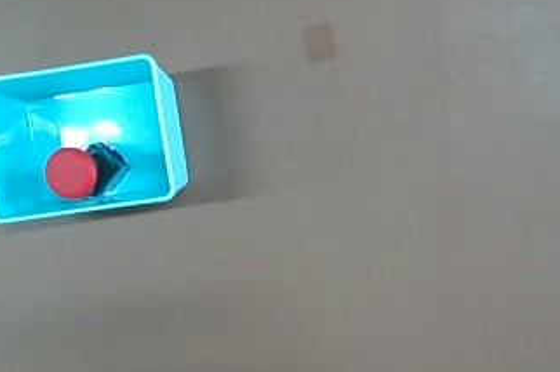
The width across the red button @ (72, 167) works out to 3.8 cm.
